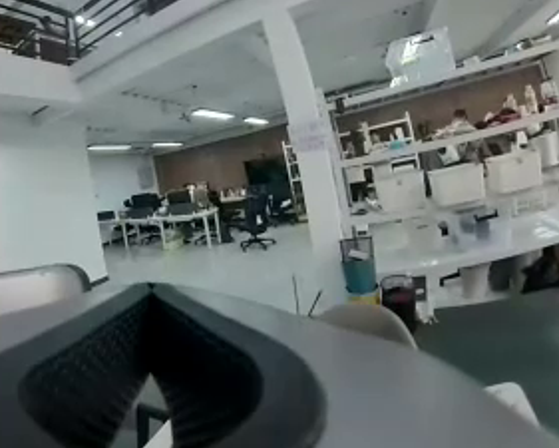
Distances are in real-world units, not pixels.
distance pixel (20, 38) to pixel (40, 190): 226 cm.
distance pixel (193, 108) to pixel (416, 26): 345 cm.
distance pixel (359, 102) to pixel (408, 257): 122 cm.
nearer the camera, pixel (20, 38) or pixel (40, 190): Pixel (20, 38).
estimated depth of pixel (408, 257): 248 cm.
depth to pixel (193, 108): 457 cm.
z offset pixel (416, 26) from pixel (406, 182): 121 cm.
lens-to-pixel (359, 102) distance: 211 cm.
